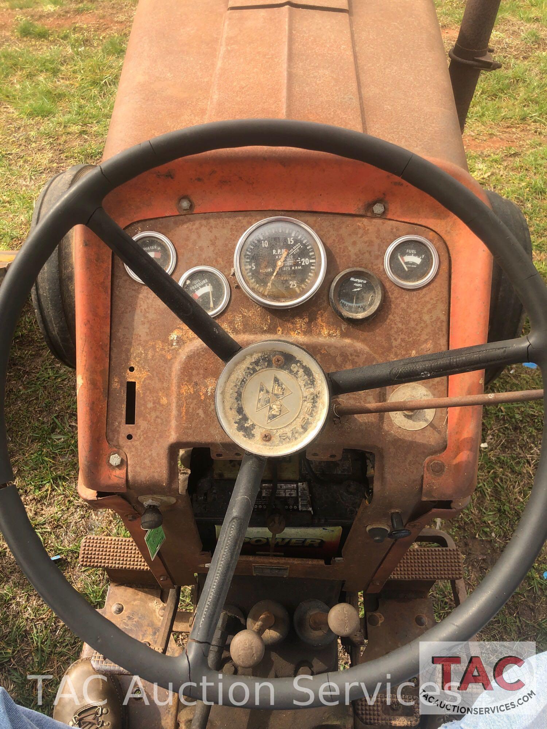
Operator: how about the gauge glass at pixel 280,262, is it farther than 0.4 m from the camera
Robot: yep
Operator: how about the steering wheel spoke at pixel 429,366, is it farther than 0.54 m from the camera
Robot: yep
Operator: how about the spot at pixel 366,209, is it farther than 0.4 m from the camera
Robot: yep
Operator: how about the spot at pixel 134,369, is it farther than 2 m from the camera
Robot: nope
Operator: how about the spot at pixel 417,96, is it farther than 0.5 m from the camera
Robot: yep
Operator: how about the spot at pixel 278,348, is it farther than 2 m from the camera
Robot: nope
